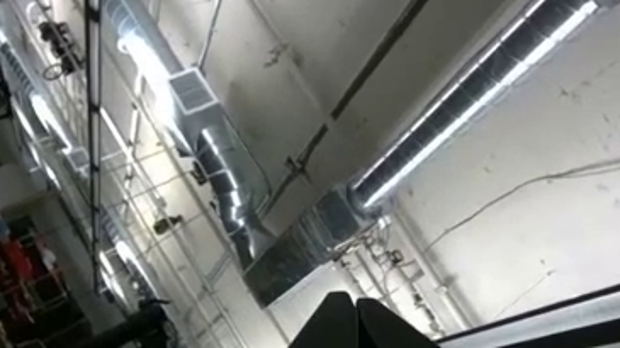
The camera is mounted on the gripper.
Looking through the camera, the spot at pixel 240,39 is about 3.24 metres away.
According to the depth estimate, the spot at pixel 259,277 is 3.48 metres from the camera.
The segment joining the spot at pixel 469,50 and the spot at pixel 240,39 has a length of 1.50 metres.
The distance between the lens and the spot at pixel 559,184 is 2.13 metres.
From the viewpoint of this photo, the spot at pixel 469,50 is 2.18 metres away.
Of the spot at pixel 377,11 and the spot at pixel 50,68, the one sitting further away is the spot at pixel 50,68.
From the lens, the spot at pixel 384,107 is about 2.62 metres away.
